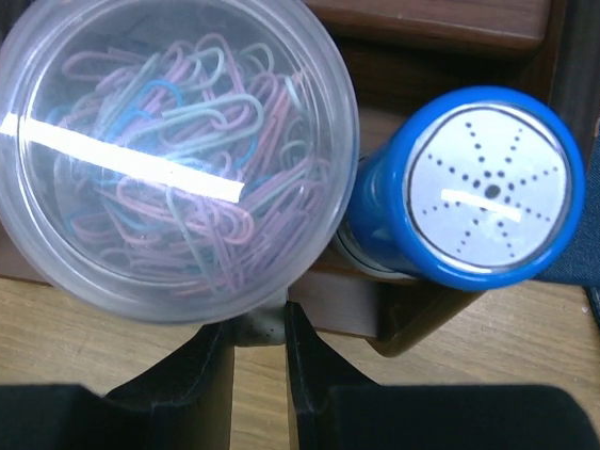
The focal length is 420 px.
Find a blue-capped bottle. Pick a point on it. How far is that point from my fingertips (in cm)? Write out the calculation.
Where the fingertips would meet: pixel (260, 313), depth: about 14.9 cm
Blue-capped bottle: pixel (468, 203), depth: about 5.5 cm
Ahead = object depth - fingertip depth = 5.5 - 14.9 = -9.4 cm
Right of the fingertips: about 3.1 cm
Down from the fingertips: about -2.7 cm
Total distance = sqrt(ahead^2 + right^2 + down^2) = sqrt((-9.4)^2 + 3.1^2 + (-2.7)^2) = 10.3 cm
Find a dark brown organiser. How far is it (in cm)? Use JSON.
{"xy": [574, 43], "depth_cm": 7.3}
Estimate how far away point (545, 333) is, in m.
0.203
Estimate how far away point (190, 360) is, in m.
0.095
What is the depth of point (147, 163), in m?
0.073
